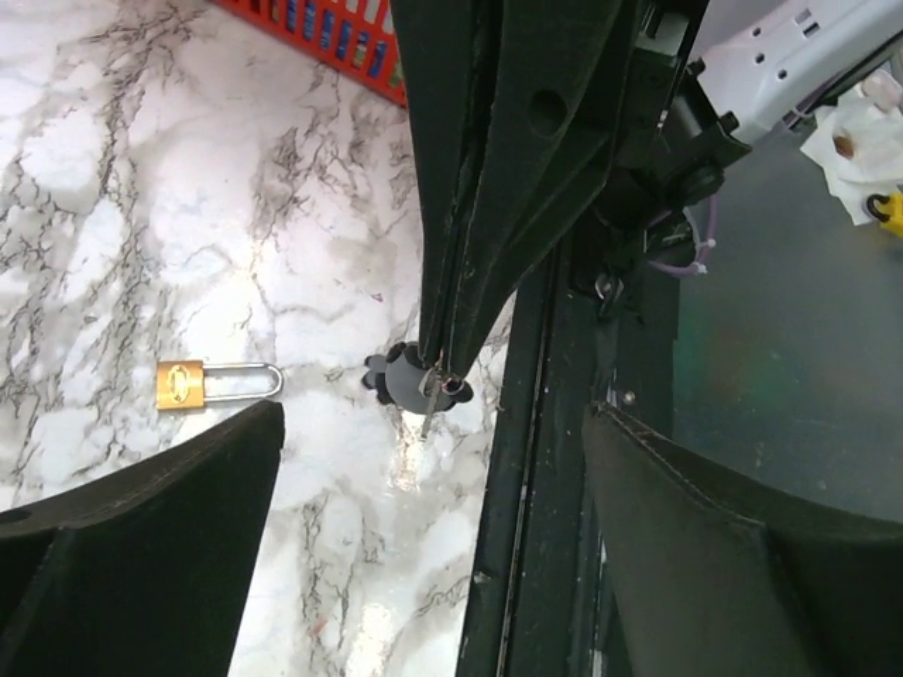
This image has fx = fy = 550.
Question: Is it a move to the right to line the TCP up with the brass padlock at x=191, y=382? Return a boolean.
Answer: False

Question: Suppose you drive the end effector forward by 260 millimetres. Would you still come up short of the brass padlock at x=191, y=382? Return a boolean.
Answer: False

